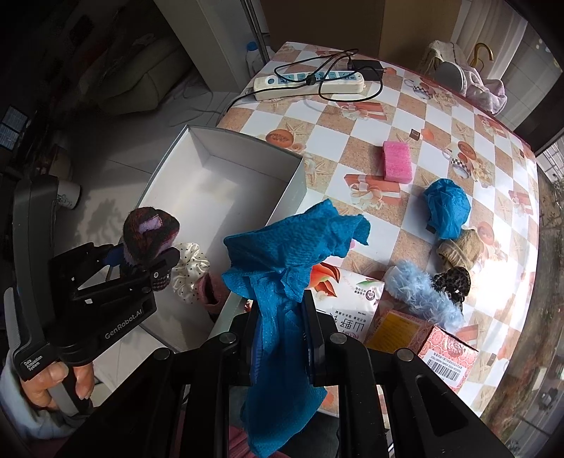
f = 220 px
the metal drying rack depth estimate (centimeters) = no metal drying rack in this image
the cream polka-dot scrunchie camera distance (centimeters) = 29.5
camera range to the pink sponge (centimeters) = 29.9
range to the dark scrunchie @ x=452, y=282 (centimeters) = 23.8
